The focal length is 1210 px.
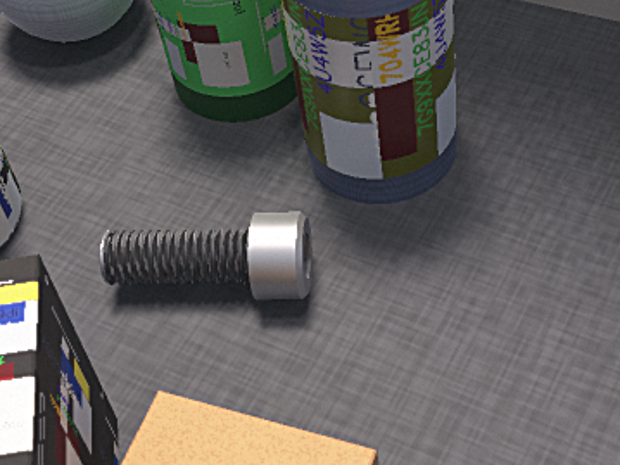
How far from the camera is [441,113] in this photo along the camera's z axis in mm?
439

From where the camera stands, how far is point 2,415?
12.23 inches

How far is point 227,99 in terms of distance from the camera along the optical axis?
1.600 ft

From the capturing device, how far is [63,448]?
0.34 m

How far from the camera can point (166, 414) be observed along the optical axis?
0.35 meters

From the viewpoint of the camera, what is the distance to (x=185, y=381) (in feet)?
1.39

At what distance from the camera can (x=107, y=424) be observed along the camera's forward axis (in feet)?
1.31

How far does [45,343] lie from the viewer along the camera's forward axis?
0.34m
